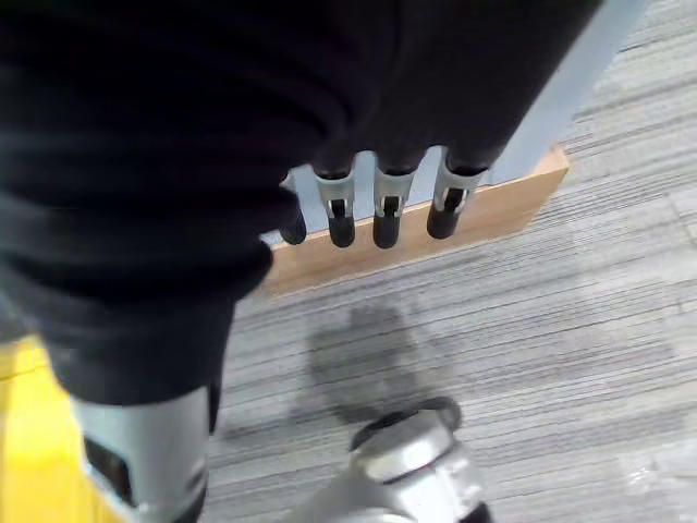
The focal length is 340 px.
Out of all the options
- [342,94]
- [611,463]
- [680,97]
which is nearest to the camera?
[342,94]

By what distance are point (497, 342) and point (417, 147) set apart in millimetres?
537

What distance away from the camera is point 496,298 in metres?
0.582

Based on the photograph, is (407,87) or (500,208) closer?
(407,87)

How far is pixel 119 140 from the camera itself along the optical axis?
46 millimetres

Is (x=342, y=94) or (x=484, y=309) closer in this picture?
(x=342, y=94)

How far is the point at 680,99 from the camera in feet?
1.973

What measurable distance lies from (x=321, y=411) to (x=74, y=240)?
1.892ft

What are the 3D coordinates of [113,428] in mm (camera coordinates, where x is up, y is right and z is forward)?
(-27, -40, 63)

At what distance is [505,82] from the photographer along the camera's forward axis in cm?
8.1

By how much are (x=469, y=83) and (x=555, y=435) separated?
0.601m

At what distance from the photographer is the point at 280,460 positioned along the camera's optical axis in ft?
1.846

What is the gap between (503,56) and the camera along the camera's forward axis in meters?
0.072

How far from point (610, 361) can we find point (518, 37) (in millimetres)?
627

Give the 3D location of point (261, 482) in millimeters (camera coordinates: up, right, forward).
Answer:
(-325, -113, 557)

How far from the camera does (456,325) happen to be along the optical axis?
584 mm

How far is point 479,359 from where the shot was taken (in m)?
0.565

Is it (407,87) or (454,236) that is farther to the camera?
(454,236)

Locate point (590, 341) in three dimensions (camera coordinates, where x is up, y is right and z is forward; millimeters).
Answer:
(-97, 402, 542)

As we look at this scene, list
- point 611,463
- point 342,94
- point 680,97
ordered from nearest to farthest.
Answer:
point 342,94
point 611,463
point 680,97

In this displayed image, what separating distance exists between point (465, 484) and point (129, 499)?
0.250 meters

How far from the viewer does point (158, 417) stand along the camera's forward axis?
65mm

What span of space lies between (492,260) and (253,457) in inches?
20.44
